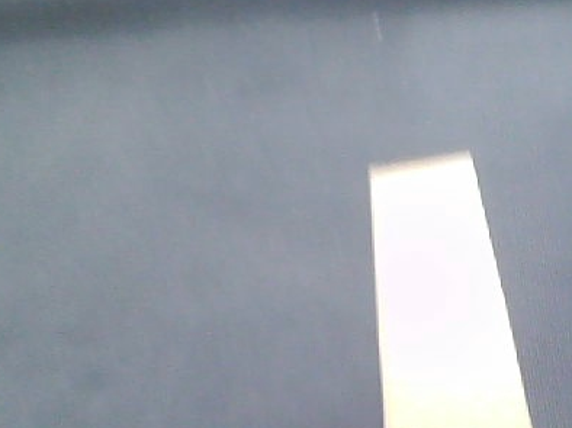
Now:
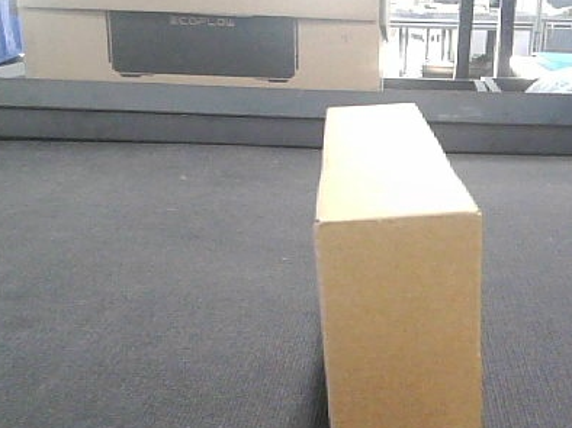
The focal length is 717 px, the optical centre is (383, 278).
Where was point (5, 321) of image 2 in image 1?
[76, 367]
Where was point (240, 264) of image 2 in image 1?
[292, 250]
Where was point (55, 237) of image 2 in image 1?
[98, 217]
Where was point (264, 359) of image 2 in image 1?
[336, 410]
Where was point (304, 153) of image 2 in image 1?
[337, 23]
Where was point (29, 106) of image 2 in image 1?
out of view
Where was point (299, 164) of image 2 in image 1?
[334, 49]
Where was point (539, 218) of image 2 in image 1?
out of view
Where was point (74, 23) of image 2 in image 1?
out of view
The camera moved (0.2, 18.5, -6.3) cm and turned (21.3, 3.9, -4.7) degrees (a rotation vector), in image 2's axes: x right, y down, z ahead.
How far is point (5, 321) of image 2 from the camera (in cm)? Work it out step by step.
In image 1: (76, 367)
Lens distortion: small
With the camera's turn undone = (76, 367) rotated by (-21.3, -3.9, 4.7) degrees = (-46, 640)
Shift in y = 640 - 321 = 319 px
Pixels from centre = 640 - 278 = 362 px
Depth = (focal length * move down - pixels from centre * move ahead) / shift = (717 * 18.5 - 362 * (-6.3)) / 319 = (13264.5 - (-2280.6)) / 319 = 15545.1 / 319 = 48.7 cm
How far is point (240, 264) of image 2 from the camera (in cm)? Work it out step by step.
In image 1: (292, 250)
Lens distortion: small
With the camera's turn undone = (292, 250) rotated by (-21.3, -3.9, 4.7) degrees = (226, 517)
Shift in y = 517 - 264 = 253 px
Pixels from centre = 517 - 278 = 239 px
Depth = (focal length * move down - pixels from centre * move ahead) / shift = (717 * 18.5 - 239 * (-6.3)) / 253 = (13264.5 - (-1505.7)) / 253 = 14770.2 / 253 = 58.4 cm
